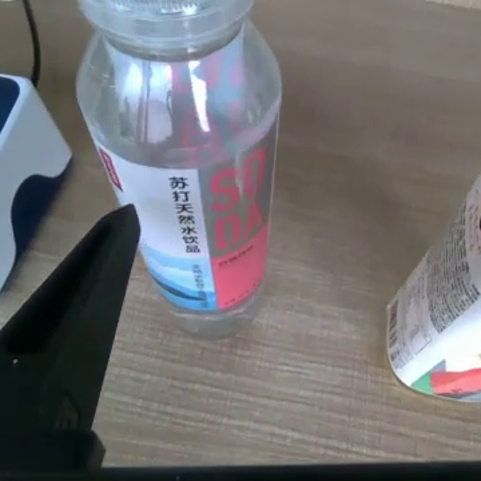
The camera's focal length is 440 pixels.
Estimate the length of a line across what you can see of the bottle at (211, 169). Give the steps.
True size ≈ 5.6 cm
Endpoints: (106, 169), (273, 169)
Size in the image = 273 - 106 = 167 px
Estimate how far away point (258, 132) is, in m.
0.135
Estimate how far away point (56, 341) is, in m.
0.080
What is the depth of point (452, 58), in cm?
36.7
